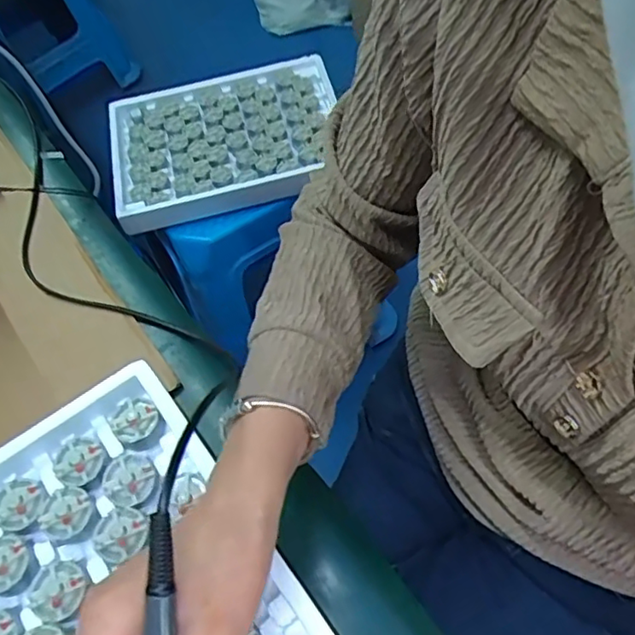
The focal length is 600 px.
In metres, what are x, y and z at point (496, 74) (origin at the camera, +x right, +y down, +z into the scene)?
(0.071, -0.096, 0.238)

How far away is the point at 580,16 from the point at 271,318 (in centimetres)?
22.7

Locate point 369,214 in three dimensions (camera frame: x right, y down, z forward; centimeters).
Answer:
(3.2, -6.2, 36.4)

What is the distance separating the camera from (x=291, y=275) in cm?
38.1

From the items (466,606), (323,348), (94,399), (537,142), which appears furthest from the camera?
(466,606)

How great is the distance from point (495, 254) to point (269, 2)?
1.948 metres

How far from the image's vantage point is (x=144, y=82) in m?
2.091

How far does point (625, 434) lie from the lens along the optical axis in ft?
0.825

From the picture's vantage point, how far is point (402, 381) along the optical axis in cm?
55.4

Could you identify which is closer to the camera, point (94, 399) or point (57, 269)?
point (94, 399)

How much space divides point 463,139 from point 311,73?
2.569ft

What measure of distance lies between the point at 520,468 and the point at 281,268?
20.8 centimetres

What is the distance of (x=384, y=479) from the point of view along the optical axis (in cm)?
55.2

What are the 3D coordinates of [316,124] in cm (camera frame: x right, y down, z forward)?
(-0.2, -29.0, 90.0)

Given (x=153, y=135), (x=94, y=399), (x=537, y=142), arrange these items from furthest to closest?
(x=153, y=135), (x=94, y=399), (x=537, y=142)

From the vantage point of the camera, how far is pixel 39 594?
0.338 m

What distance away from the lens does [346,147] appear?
0.359 metres

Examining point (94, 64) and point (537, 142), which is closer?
point (537, 142)

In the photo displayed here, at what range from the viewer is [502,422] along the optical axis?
1.345 feet

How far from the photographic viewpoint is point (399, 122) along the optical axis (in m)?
0.306

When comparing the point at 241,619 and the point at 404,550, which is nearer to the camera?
the point at 241,619

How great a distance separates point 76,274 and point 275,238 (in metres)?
0.447

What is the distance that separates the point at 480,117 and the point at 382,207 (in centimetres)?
12.1
